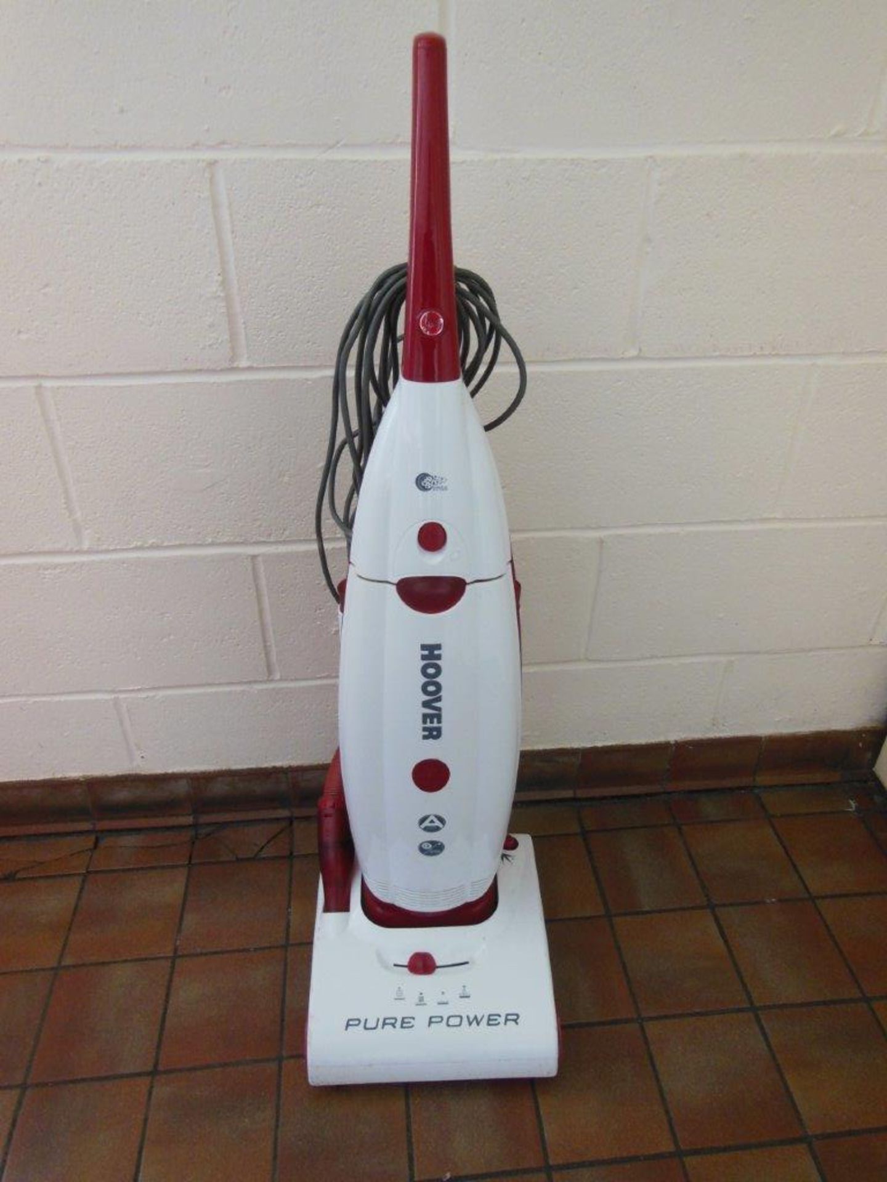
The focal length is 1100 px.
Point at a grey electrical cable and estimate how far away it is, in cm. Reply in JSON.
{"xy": [385, 373], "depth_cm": 124.8}
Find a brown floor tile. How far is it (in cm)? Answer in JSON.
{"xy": [720, 1081], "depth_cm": 140.2}
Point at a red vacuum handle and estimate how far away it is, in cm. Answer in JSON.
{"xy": [429, 225], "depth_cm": 106.7}
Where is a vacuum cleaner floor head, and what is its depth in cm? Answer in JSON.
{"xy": [434, 992], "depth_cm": 136.7}
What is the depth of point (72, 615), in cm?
155.2
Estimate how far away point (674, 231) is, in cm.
134.5
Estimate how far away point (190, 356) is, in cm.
137.0
